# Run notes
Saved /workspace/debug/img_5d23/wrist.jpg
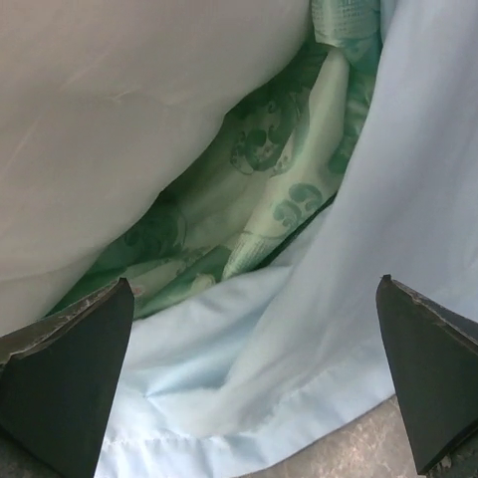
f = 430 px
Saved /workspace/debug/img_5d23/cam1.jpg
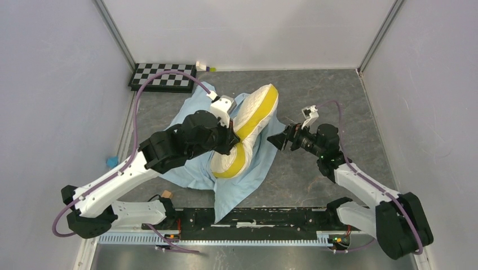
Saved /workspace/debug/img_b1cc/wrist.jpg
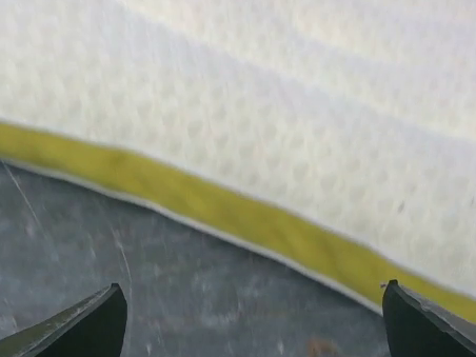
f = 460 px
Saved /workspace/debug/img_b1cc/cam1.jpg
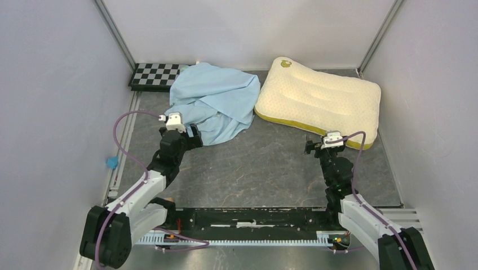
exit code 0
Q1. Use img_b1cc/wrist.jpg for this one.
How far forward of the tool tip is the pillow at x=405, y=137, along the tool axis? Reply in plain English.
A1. Around 4.9 in to go.

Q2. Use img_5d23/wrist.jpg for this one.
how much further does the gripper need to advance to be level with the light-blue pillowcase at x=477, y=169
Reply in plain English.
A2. Looks like 4.1 in.

